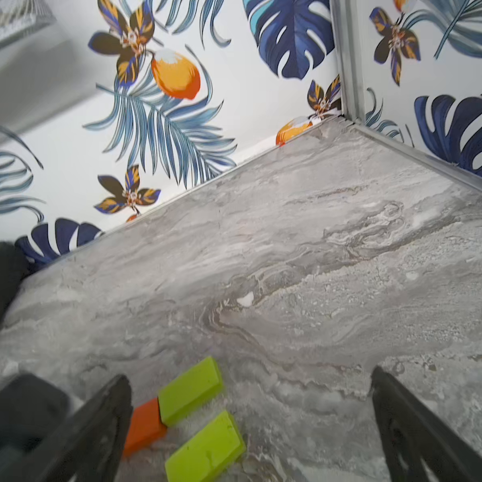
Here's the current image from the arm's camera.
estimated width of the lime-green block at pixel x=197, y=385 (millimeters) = 34
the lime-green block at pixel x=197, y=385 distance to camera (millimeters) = 258
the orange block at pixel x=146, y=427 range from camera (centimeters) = 24.7
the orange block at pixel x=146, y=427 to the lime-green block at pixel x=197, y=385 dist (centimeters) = 5.5
